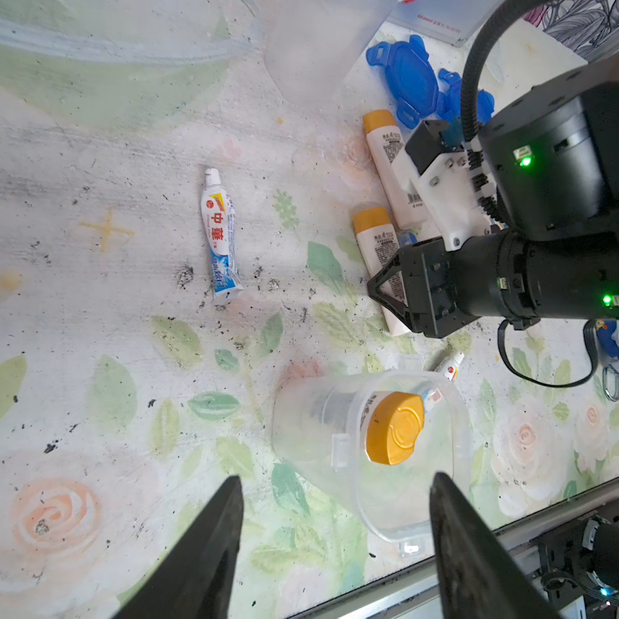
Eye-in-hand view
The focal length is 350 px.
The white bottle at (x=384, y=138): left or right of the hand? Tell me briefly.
Pretty sure it's right.
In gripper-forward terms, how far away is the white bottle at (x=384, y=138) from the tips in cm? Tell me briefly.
Looks like 33.1 cm.
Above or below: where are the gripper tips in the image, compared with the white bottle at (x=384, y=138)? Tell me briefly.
The gripper tips appear below the white bottle at (x=384, y=138) in the image.
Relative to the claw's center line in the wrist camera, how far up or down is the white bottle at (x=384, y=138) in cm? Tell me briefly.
Shift 6.5 cm up to line up.
